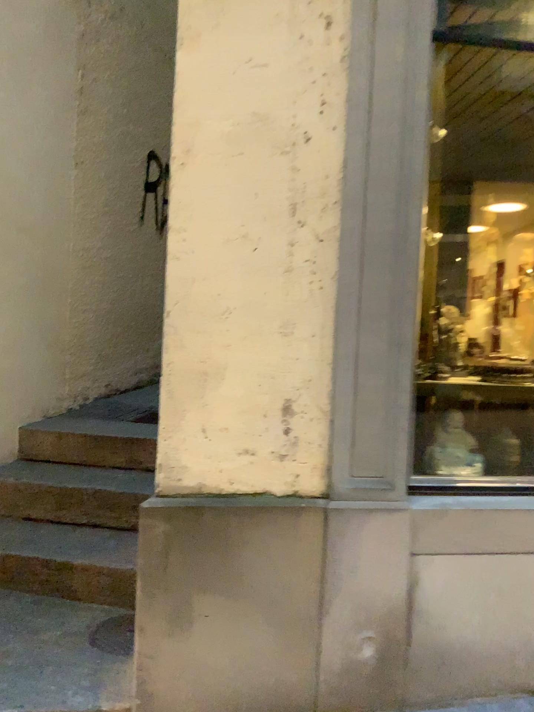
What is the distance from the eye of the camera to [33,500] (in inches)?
110

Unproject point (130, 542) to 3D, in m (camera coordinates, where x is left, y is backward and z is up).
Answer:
(0.58, -2.55, -0.84)

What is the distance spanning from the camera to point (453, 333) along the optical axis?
2.19m

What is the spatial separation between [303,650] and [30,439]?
75.6 inches

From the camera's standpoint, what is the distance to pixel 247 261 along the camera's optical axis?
1.74 m

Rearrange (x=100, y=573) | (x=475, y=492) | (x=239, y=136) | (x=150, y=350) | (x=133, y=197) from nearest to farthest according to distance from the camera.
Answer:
1. (x=239, y=136)
2. (x=475, y=492)
3. (x=100, y=573)
4. (x=133, y=197)
5. (x=150, y=350)

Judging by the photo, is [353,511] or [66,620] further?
[66,620]

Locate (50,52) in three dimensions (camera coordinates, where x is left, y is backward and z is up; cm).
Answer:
(111, -306, 153)

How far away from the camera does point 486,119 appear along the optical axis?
4.04 meters

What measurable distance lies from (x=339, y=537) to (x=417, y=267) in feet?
2.74

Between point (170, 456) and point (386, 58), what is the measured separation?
132 cm

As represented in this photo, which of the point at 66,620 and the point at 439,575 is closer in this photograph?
the point at 439,575

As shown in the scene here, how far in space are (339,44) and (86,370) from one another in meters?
2.51

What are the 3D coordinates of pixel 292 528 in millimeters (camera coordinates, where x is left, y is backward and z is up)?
(-77, -1747, -532)

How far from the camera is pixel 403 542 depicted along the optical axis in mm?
1775

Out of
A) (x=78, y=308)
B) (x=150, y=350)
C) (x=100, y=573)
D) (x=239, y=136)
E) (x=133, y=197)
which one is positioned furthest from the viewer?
(x=150, y=350)

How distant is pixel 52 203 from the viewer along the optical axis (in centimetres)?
319

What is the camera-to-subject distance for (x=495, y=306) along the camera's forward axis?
8.75ft

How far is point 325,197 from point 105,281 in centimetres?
233

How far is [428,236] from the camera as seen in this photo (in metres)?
1.79

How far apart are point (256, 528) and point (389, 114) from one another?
4.22 feet

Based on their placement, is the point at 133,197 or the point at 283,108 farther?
the point at 133,197

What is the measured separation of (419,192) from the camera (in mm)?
1766
